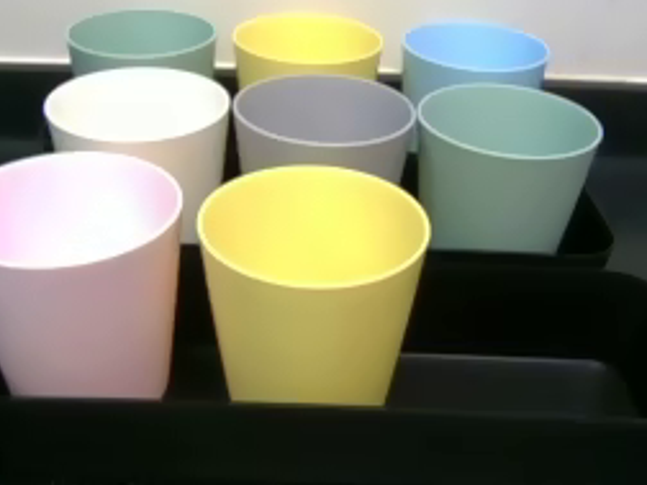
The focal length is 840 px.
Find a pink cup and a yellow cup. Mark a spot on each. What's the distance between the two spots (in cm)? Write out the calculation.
Pink cup: pixel (62, 219), depth ≈ 30.1 cm
Yellow cup: pixel (314, 232), depth ≈ 30.2 cm
Gap across the image ≈ 9.1 cm
Depth gap = 30.2 - 30.1 = 0.1 cm
Total distance = sqrt(gap across the image^2 + depth gap^2) = sqrt(9.1^2 + 0.1^2) = 9.1 cm
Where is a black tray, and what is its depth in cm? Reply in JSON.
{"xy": [553, 393], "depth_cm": 33.8}
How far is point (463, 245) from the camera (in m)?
0.350
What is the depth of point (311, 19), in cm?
44.4
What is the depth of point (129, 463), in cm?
28.2
